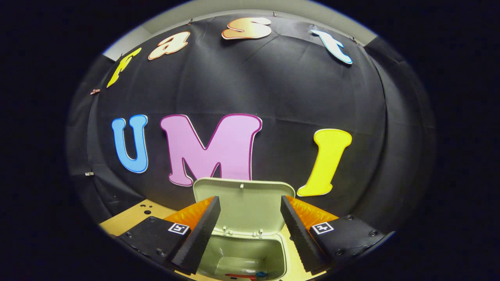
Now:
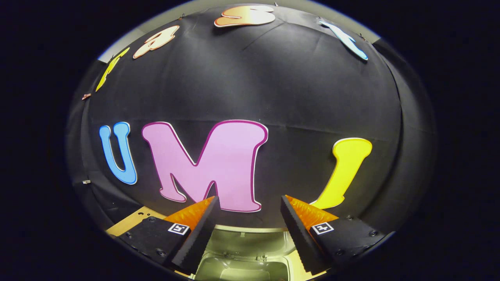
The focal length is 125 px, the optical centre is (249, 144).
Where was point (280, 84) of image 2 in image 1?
[271, 87]
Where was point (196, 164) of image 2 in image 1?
[206, 148]
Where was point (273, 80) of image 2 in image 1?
[266, 85]
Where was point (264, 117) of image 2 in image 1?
[259, 112]
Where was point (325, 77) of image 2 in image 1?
[308, 81]
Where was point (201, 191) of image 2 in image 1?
[207, 172]
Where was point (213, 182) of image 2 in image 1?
[218, 163]
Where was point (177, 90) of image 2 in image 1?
[193, 90]
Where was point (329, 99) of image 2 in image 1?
[310, 98]
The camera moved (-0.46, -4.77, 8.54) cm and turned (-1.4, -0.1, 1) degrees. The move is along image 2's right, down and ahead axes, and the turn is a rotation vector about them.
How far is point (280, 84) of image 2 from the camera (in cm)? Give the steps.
Match in image 1: (271, 87)
Lens distortion: too large to triangulate
Depth by eye: about 22.7 cm
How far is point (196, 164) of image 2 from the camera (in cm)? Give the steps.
Match in image 1: (206, 148)
Lens distortion: too large to triangulate
Depth by eye: about 28.4 cm
